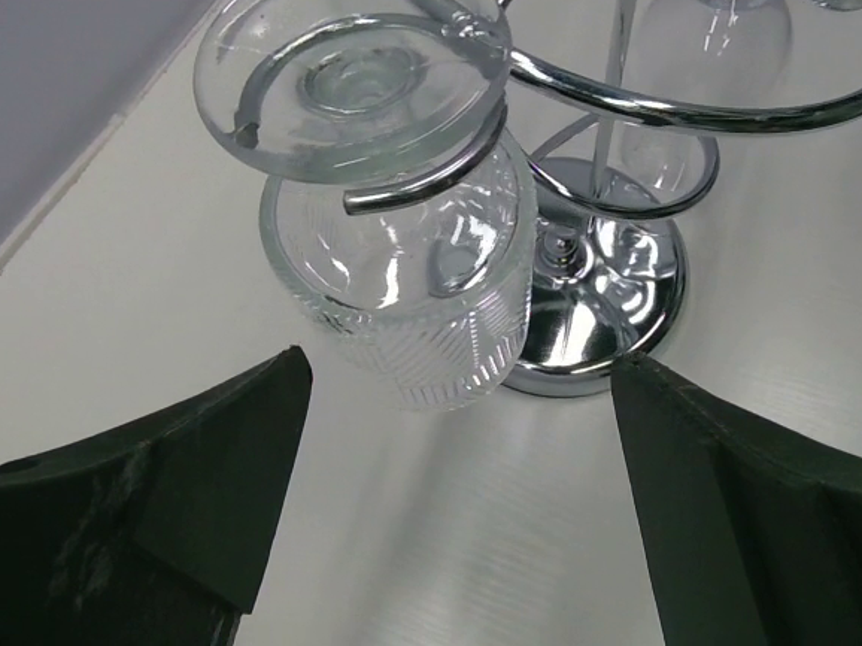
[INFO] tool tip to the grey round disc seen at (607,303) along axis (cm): 11.8
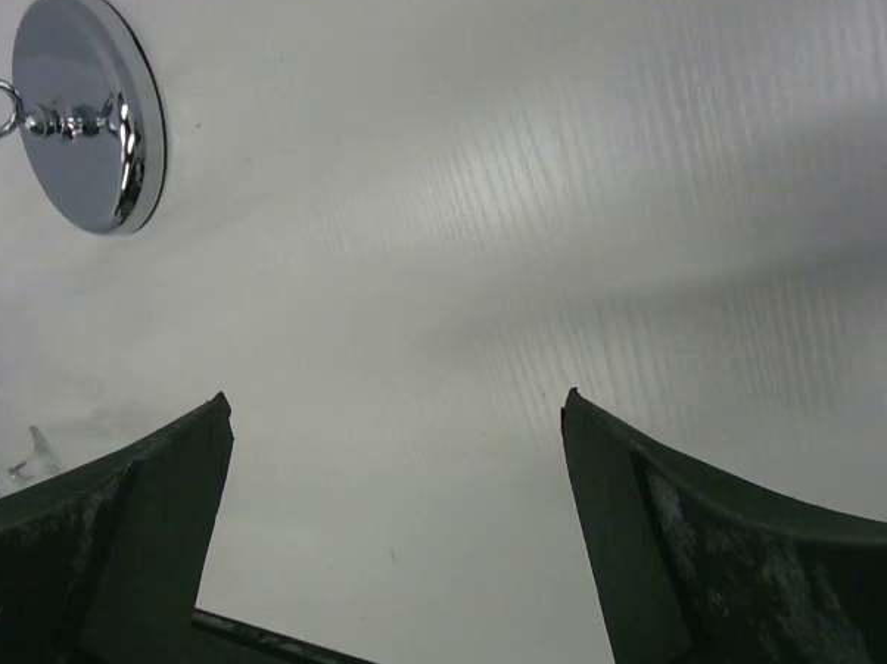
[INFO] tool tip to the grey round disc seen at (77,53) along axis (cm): 26.5
